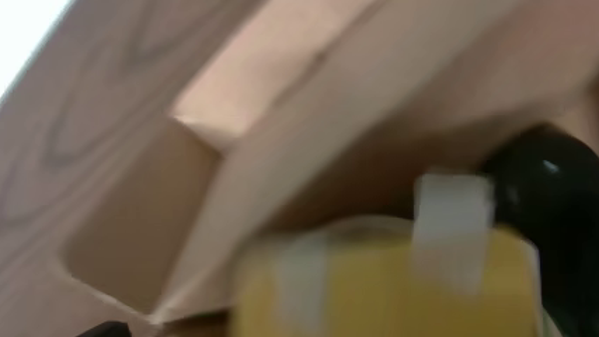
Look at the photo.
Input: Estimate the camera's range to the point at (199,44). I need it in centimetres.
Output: 31 centimetres
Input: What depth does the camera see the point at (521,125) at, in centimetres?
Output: 17 centimetres
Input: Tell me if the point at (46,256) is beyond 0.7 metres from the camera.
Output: nope
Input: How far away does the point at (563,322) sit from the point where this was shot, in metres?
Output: 0.15 metres
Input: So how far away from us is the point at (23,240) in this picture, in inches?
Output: 15 inches
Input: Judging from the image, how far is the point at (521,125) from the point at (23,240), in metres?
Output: 0.37 metres
